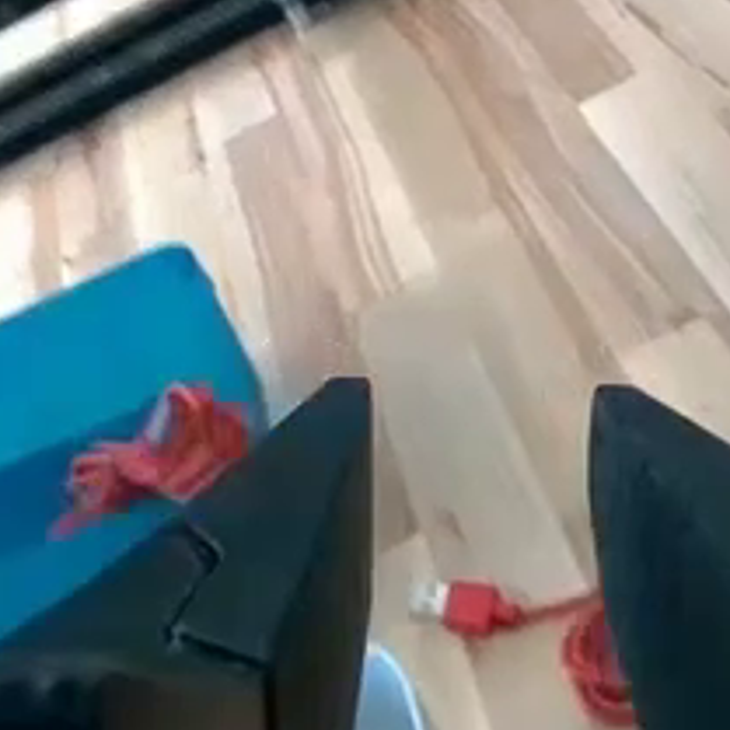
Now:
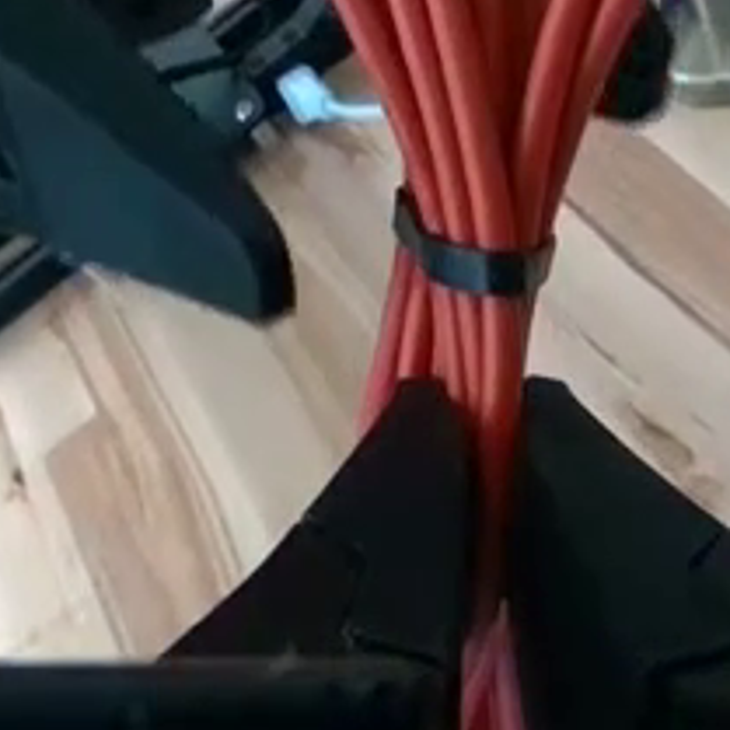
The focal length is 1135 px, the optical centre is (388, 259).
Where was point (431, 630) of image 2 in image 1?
on the gripper
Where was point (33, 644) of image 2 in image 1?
hidden
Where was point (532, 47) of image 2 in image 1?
moved
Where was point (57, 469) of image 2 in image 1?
[234, 152]
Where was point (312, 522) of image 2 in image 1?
on the gripper
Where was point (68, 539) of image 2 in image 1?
[232, 195]
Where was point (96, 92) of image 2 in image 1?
moved
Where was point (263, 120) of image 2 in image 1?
out of view
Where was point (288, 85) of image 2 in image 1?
out of view
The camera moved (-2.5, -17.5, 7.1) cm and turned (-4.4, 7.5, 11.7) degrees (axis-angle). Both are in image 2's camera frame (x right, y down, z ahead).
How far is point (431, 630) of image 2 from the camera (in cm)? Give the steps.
In image 1: it moves with the camera, so can't triangulate
Depth ≈ 6.2 cm
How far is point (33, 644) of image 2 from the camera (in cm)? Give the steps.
In image 1: hidden, so can't triangulate
Depth ≈ 47.2 cm
